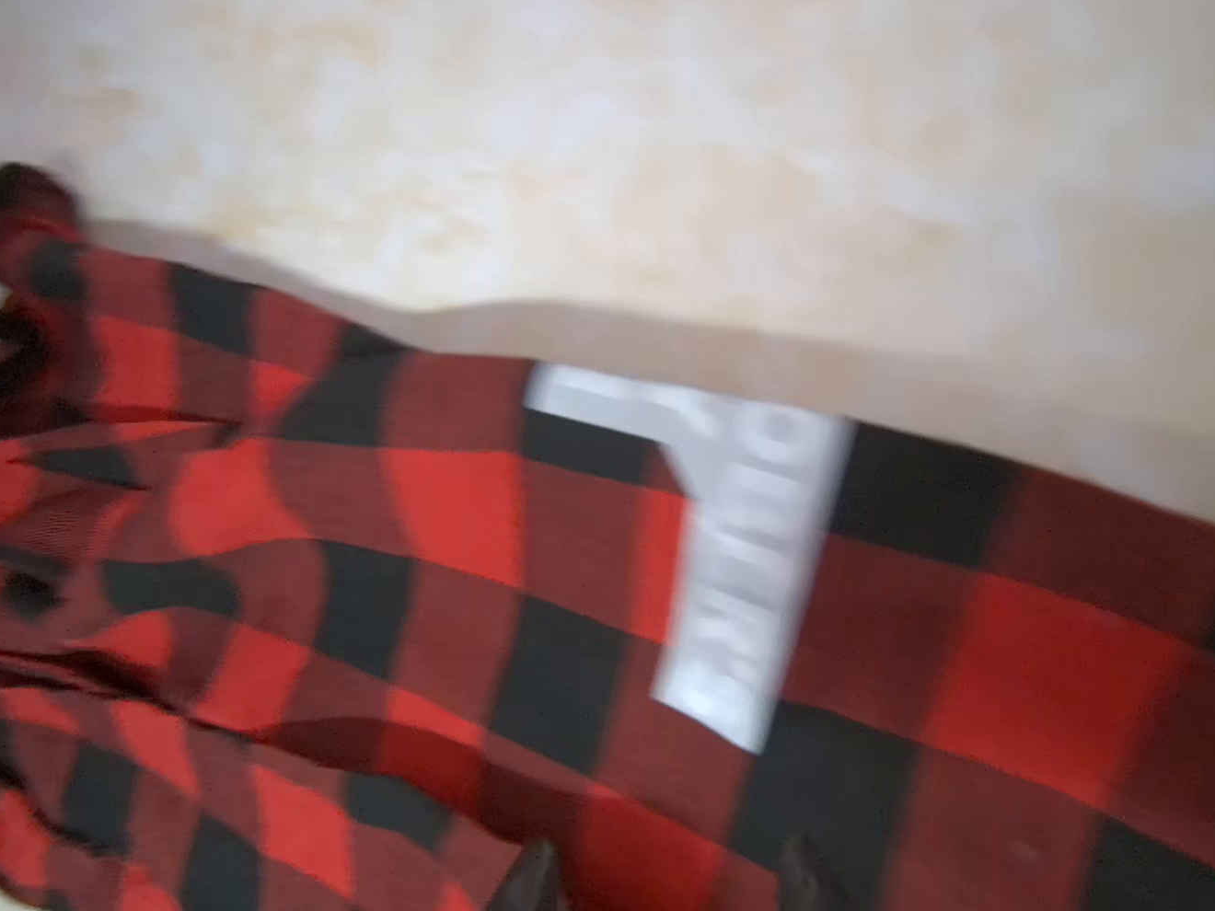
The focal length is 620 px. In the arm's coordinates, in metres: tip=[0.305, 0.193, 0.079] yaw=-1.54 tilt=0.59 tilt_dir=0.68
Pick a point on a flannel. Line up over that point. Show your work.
Flannel: pixel (1156, 764)
Where the gripper would land: (745, 749)
Error right in the picture ~ 0.080 m
Error up in the picture ~ 0.008 m (as if seen from straight overhead; perspective puts the point's pixel below the landing spot)
Picture right, in the arm's axes = (cos(yaw), sin(yaw)) = (cos(-1.54), sin(-1.54)) = (0.031, -1.000)
Picture up, in the arm's axes = (-sin(yaw), cos(yaw)) = (1.000, 0.031)
Move = error right * picture right + error up * picture up = 0.080 * (0.031, -1.000) + 0.008 * (1.000, 0.031) = (0.010, -0.080) m
New position = tip + move = (0.305, 0.193) + (0.010, -0.080) = (0.315, 0.113) m
Distance to move = sqrt(0.010**2 + (-0.080)**2) = 0.081 m
Lined up already (within 0.02 m)? 0.081 >= 0.02, so no
